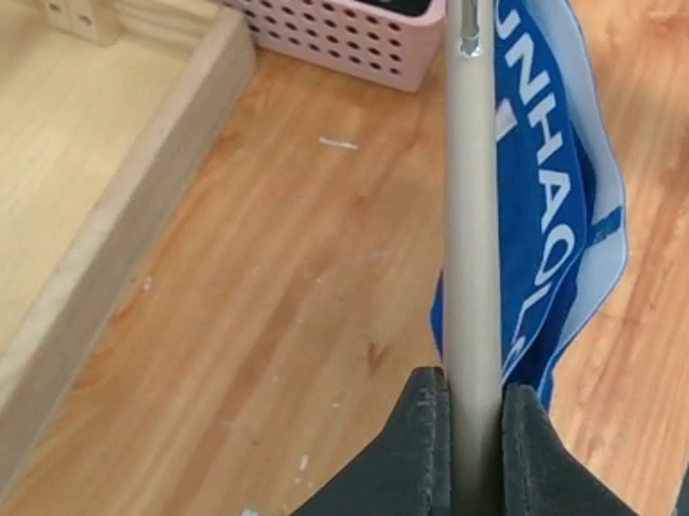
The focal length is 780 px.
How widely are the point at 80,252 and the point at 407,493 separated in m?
0.409

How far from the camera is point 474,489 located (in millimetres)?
120

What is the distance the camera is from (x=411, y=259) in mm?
511

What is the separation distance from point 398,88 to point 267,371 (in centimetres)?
22.1

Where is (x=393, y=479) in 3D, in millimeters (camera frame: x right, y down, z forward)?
(6, 27, 93)

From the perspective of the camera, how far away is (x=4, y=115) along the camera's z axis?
56.8 cm

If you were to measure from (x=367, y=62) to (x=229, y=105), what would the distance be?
99 millimetres

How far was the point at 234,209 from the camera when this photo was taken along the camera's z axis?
53.4 centimetres

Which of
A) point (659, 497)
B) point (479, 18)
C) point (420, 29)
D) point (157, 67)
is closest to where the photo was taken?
point (479, 18)

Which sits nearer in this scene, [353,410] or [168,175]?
[353,410]

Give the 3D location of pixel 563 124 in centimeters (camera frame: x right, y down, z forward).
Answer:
(4.9, -3.0, 16.8)

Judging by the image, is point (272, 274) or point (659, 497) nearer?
point (659, 497)

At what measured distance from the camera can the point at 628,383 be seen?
0.464 meters

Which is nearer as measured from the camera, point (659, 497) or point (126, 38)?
point (659, 497)

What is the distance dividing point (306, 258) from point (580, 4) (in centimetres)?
30.1

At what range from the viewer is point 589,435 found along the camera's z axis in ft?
1.482

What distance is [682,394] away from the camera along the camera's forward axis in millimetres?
459

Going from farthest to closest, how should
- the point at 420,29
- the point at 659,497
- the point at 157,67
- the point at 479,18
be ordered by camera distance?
1. the point at 157,67
2. the point at 420,29
3. the point at 659,497
4. the point at 479,18

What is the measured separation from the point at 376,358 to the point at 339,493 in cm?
39.5

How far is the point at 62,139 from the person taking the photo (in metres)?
0.558

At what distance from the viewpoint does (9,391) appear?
43.5 centimetres

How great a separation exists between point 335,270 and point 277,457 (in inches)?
4.86

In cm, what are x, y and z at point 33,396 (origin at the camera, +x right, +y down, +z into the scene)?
(-16.6, 7.6, 45.6)
